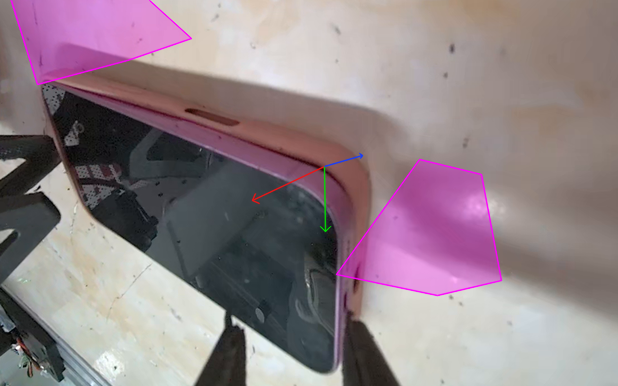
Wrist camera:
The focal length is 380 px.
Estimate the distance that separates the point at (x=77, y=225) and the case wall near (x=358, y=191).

20.9 cm

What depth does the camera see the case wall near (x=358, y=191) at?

10.0 cm

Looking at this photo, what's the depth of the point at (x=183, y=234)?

13.6 cm

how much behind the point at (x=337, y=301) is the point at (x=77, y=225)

12.6 cm

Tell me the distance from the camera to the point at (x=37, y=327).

41.8 cm

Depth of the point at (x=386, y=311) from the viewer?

12.8 cm

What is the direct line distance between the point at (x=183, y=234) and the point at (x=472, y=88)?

10.4 cm

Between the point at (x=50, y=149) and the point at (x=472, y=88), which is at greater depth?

the point at (x=50, y=149)

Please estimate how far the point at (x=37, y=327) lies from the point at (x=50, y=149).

33.0 cm

